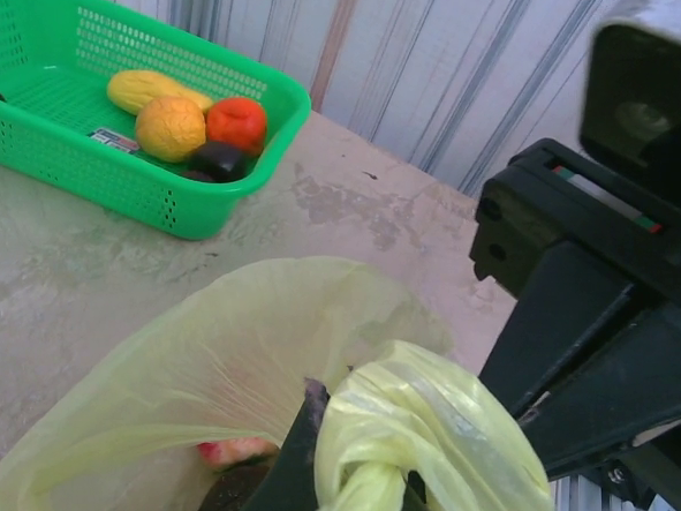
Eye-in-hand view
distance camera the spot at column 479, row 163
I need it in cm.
about 72.0 cm
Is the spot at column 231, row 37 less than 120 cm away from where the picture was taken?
yes
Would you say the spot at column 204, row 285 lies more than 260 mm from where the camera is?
yes
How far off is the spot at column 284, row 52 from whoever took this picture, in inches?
about 29.5 in
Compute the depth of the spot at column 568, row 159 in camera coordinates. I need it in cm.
about 12.6 cm
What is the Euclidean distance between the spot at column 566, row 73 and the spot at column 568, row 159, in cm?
about 58.4 cm
